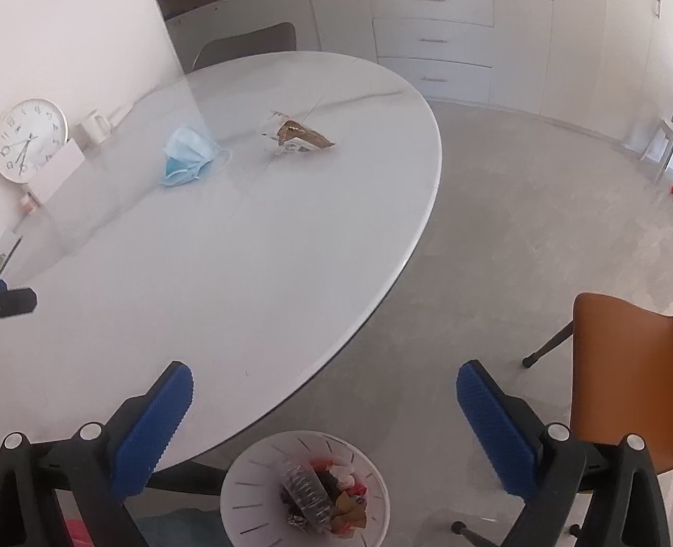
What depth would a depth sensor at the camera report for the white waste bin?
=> 47.8 centimeters
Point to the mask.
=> (188, 155)
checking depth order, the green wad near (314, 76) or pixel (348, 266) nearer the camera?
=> no green wad visible
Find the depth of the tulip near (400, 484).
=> not found
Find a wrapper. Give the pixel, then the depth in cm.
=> (296, 138), 41.5 centimeters
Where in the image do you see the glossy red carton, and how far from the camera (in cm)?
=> glossy red carton not visible
